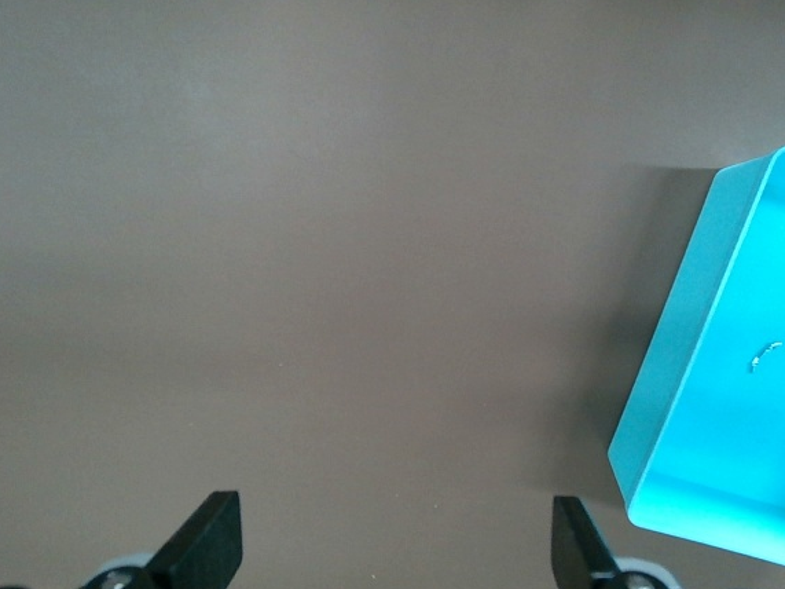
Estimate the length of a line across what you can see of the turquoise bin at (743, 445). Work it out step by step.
True size ≈ 32.9 cm
Edge pixels: (741, 164), (741, 552)
Size in pixels = 552 − 164 = 388 px
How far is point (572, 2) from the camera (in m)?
0.459
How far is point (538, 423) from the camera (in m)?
0.539
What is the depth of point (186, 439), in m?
0.551
